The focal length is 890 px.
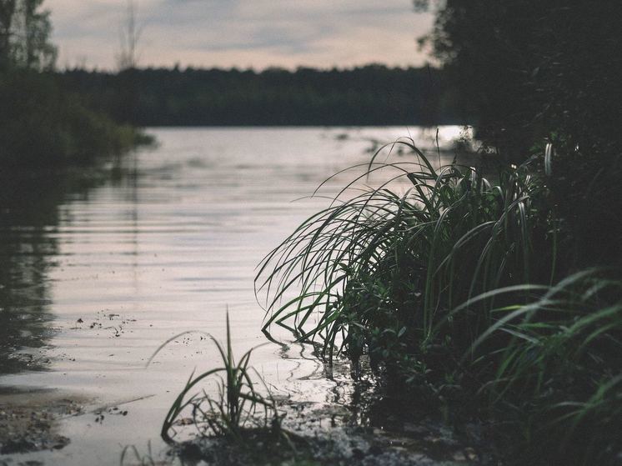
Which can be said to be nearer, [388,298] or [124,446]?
[124,446]

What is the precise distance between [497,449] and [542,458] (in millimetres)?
240

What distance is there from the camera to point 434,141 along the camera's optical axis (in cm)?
582

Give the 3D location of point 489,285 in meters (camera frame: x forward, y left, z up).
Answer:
(4.95, -1.00, -0.29)

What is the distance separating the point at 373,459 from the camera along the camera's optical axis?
3846mm

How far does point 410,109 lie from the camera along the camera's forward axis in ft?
25.1

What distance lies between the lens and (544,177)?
450 cm

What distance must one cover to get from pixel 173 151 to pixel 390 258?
55.2 meters

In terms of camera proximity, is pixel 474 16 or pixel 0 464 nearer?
pixel 0 464

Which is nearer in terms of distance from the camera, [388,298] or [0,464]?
[0,464]

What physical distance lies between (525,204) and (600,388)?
6.59ft

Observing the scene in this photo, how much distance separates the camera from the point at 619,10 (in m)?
4.54

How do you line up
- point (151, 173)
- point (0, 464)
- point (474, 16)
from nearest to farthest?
1. point (0, 464)
2. point (474, 16)
3. point (151, 173)

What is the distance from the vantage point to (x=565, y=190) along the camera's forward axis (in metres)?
4.49

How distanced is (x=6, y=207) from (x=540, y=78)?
1449cm

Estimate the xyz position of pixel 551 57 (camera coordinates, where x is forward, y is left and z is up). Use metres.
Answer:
(4.75, -1.29, 0.94)

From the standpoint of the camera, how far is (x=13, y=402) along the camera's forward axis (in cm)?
476

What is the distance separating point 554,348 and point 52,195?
18450 mm

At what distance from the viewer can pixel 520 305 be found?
4.49 meters

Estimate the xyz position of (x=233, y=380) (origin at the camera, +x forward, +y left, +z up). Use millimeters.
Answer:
(4121, 363, -687)

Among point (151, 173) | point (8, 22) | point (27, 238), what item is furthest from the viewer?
point (8, 22)

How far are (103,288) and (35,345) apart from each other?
7.91 feet

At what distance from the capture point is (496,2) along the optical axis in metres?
6.31
